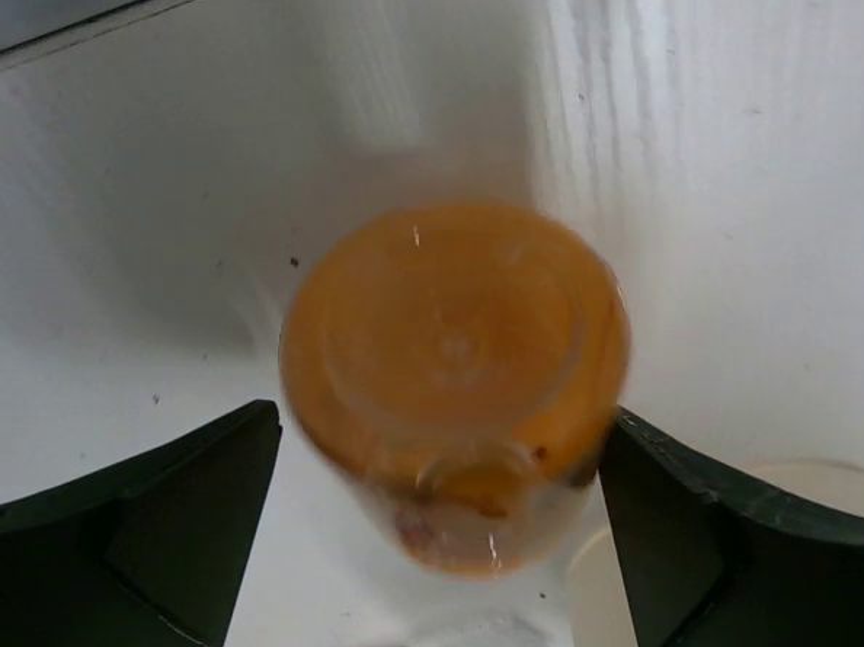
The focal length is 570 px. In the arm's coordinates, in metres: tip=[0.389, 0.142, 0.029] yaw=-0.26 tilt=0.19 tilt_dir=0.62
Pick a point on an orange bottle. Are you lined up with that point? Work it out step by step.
Orange bottle: pixel (457, 335)
Where the gripper would land: (433, 415)
Offset right in the picture ≈ 0.006 m
Offset up in the picture ≈ 0.028 m
Picture right, in the arm's axes = (cos(yaw), sin(yaw)) = (cos(-0.26), sin(-0.26)) = (0.966, -0.257)
Picture up, in the arm's axes = (-sin(yaw), cos(yaw)) = (0.257, 0.966)
Move = offset right · picture right + offset up · picture up = 0.006 · (0.966, -0.257) + 0.028 · (0.257, 0.966) = (0.013, 0.026) m
Goal = tip + move = (0.389, 0.142) + (0.013, 0.026) = (0.402, 0.168) m
Length of the move = √(0.013² + 0.026²) = 0.029 m
Lined up (within 0.02 m)? 0.029 ≥ 0.02, so no
